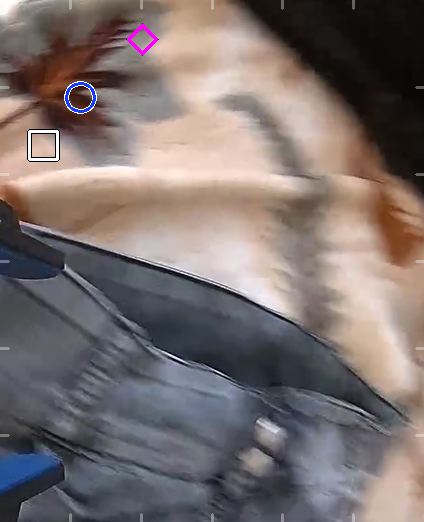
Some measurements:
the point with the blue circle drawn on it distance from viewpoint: 21.2 cm
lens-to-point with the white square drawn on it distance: 20.0 cm
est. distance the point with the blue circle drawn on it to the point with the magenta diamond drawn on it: 6.1 cm
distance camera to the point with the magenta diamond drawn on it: 23.6 cm
